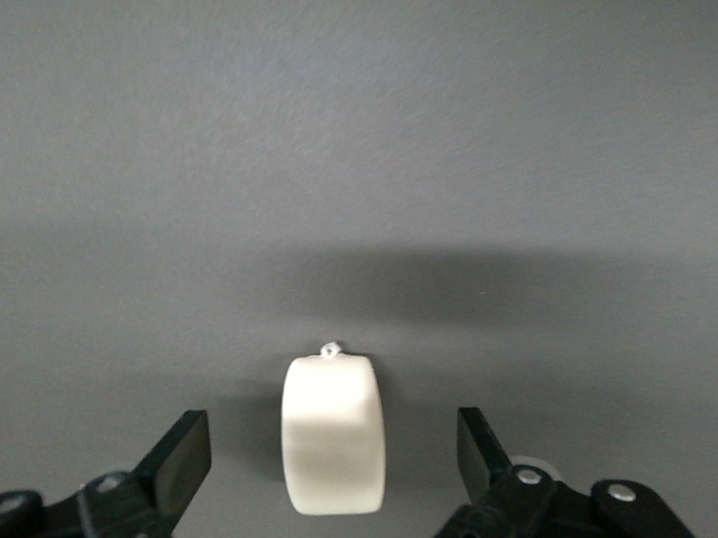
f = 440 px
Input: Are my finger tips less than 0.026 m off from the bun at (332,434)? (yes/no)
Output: Yes
